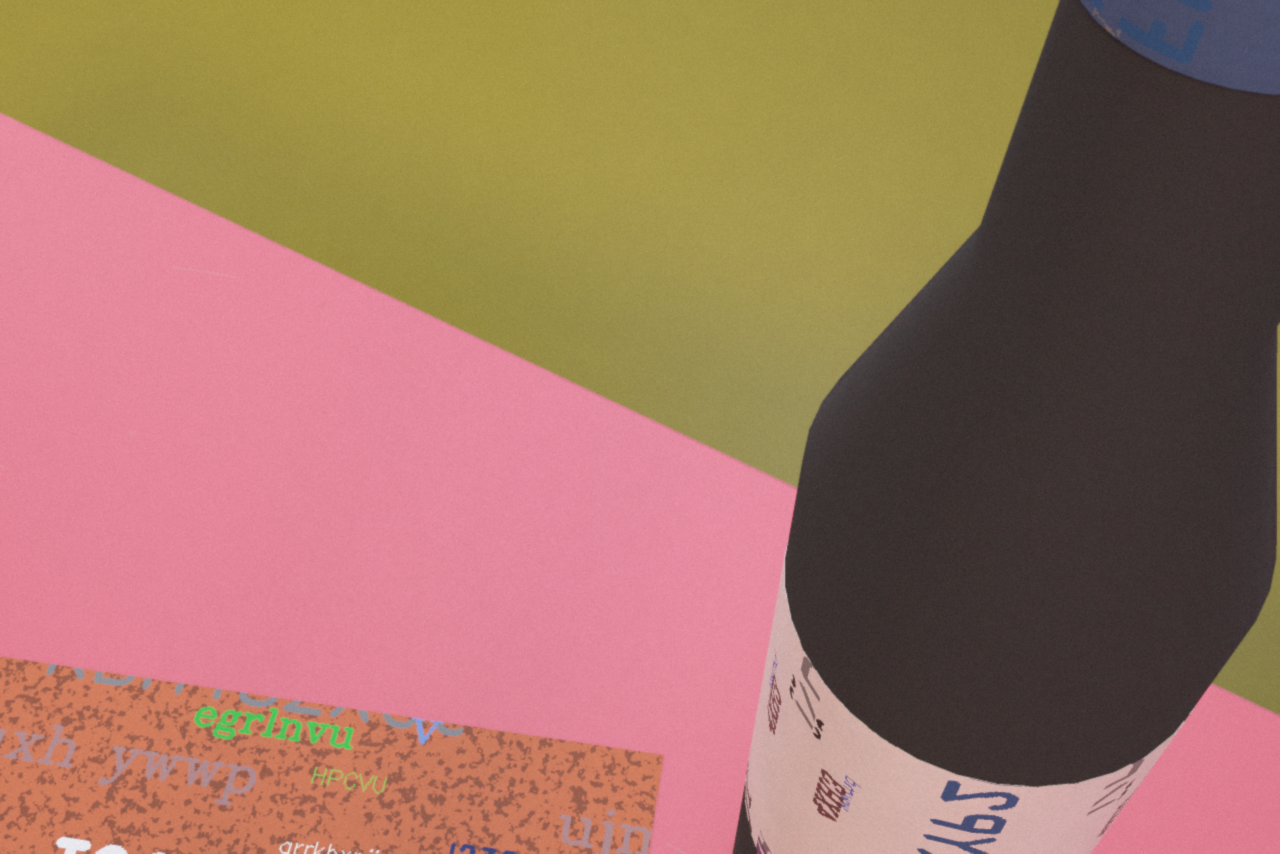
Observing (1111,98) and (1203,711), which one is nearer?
(1111,98)

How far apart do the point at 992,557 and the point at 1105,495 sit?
15 millimetres

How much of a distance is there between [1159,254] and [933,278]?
40mm

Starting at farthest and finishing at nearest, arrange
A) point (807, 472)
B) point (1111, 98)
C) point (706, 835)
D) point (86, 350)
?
point (86, 350) → point (706, 835) → point (807, 472) → point (1111, 98)

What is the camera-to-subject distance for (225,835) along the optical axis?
29.4 cm

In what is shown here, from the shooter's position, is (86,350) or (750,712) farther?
(86,350)

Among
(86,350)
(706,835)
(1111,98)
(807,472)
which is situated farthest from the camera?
(86,350)

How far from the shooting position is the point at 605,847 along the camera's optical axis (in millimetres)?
294

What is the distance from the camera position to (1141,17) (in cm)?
11.3

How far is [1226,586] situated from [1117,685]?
0.02 meters

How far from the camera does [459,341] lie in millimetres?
378

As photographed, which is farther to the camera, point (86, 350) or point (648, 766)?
point (86, 350)

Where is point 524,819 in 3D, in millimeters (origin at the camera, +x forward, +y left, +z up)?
(297, 24, -82)

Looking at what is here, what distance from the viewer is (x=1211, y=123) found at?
11.6 cm

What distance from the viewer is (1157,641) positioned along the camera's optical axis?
0.16 m

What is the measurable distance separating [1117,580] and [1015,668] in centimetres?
1.6

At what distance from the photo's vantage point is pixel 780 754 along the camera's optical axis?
21.9cm

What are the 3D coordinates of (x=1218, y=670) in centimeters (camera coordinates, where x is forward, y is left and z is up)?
(17.2, -7.0, -3.0)

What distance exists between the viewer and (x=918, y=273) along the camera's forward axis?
4.161ft

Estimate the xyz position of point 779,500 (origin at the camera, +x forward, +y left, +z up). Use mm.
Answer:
(348, -34, -18)

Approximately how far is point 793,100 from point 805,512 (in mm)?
1283

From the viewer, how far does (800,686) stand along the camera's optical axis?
0.653 ft
